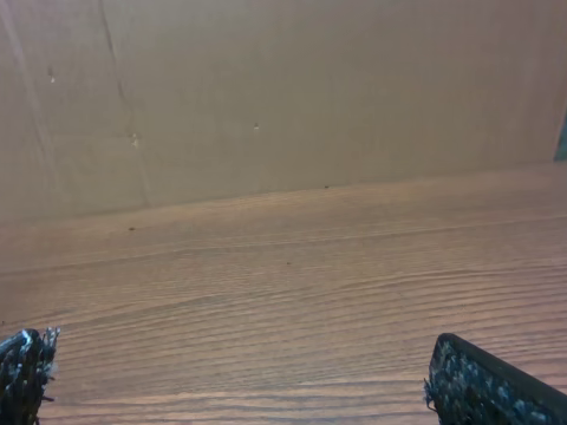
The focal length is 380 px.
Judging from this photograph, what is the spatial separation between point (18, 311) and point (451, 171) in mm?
656

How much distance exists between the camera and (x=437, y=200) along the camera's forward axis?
56.7cm

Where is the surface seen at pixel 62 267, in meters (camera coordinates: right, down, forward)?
(-0.295, 0.073, 0.482)

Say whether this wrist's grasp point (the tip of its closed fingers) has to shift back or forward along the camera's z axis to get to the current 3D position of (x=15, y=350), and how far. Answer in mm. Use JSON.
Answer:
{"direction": "back", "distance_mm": 18}

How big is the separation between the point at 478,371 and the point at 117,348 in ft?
1.12

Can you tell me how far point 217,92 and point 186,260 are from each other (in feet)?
0.86

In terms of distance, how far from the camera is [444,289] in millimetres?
391

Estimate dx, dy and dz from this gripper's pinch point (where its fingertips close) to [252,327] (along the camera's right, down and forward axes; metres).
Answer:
(-0.021, 0.074, 0.267)

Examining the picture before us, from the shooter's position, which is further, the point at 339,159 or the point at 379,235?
the point at 339,159

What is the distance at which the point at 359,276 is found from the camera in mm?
420

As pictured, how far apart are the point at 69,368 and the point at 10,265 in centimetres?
26.6

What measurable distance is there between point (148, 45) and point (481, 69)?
49.3 centimetres

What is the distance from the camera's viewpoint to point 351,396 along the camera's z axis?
0.29 meters

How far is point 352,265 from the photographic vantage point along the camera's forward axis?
441 mm

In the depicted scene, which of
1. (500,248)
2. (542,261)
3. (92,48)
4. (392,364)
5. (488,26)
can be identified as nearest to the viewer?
(392,364)

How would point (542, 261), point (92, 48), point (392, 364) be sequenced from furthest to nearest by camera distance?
point (92, 48), point (542, 261), point (392, 364)

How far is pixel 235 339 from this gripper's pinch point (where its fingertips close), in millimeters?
271

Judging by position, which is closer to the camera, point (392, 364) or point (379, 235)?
point (392, 364)

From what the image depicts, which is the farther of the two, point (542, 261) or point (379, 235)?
point (379, 235)

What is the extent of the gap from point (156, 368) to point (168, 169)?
36.6 cm

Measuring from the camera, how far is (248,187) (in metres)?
0.64

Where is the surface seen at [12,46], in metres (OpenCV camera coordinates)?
(-0.393, -0.241, 0.514)

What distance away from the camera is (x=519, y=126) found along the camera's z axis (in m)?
0.64

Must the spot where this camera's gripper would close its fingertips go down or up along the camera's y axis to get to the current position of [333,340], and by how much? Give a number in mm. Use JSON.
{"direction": "down", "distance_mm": 78}

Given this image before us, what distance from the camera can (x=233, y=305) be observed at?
0.39 m

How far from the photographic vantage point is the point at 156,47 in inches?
21.15

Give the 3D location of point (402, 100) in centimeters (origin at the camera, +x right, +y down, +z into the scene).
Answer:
(18.0, -17.1, 60.6)
